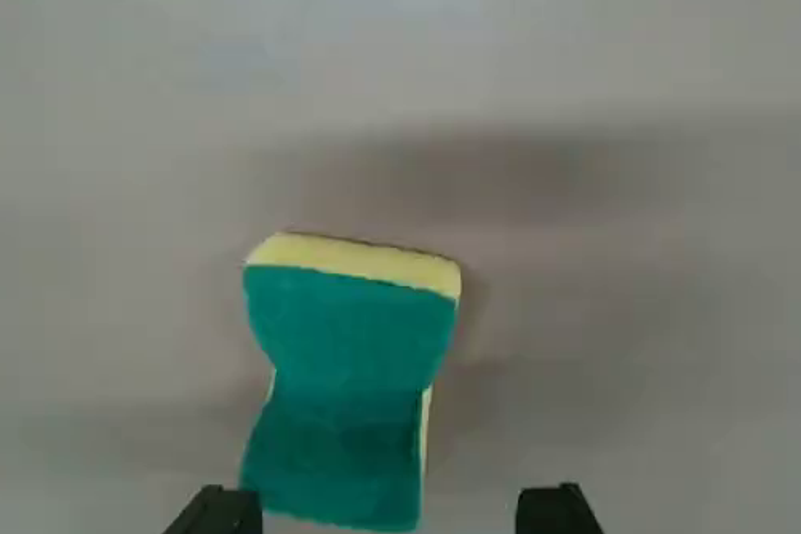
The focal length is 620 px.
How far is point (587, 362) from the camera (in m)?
0.227
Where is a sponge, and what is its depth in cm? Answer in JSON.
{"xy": [352, 318], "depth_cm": 19.7}
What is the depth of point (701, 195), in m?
0.200
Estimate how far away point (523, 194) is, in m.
0.204
